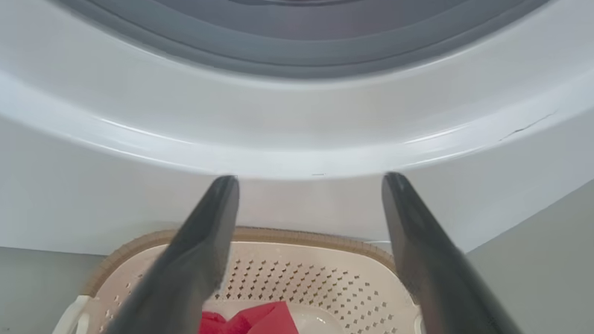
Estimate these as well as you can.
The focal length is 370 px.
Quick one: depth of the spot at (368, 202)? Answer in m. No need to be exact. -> It's about 0.31 meters away.
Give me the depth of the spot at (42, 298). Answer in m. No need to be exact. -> The depth is 0.39 meters.
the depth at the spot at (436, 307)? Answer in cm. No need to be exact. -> Maybe 7 centimeters.
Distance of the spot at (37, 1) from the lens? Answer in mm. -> About 173 millimeters from the camera.
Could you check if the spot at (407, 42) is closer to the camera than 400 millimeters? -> Yes.
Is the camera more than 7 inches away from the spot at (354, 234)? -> Yes.
